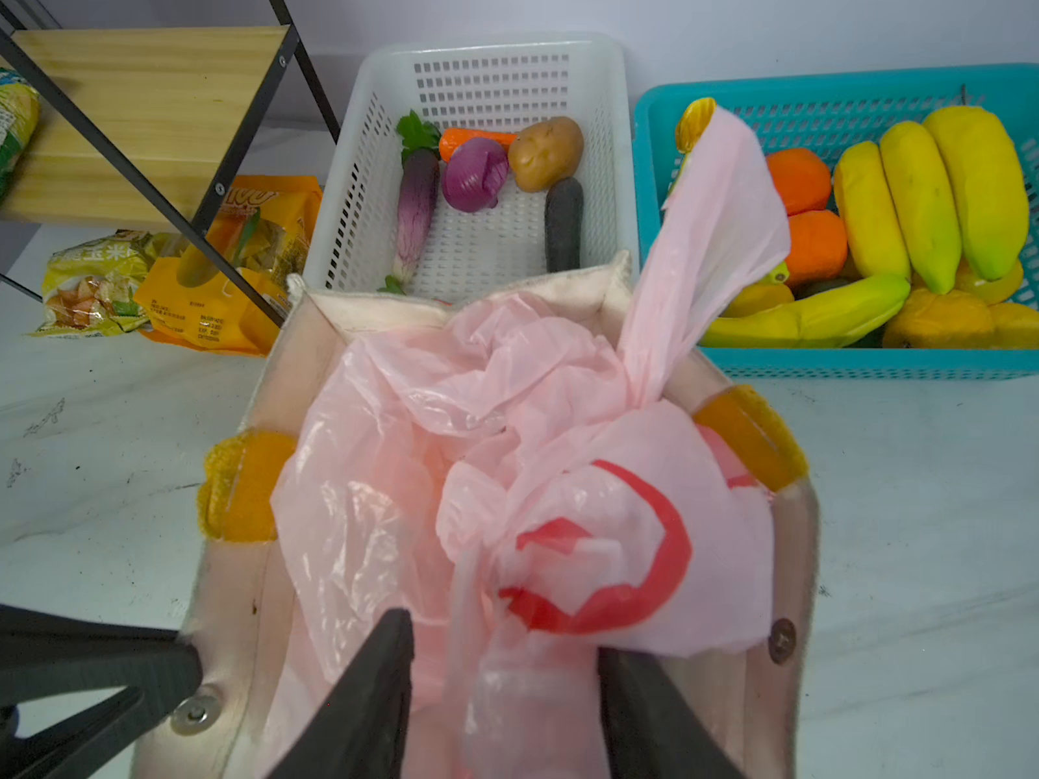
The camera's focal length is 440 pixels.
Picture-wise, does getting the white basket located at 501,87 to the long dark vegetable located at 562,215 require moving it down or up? Down
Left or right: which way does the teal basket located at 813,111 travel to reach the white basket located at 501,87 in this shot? Left
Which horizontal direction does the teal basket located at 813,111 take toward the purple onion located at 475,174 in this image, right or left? Left
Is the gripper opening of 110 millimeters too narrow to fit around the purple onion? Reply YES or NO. NO
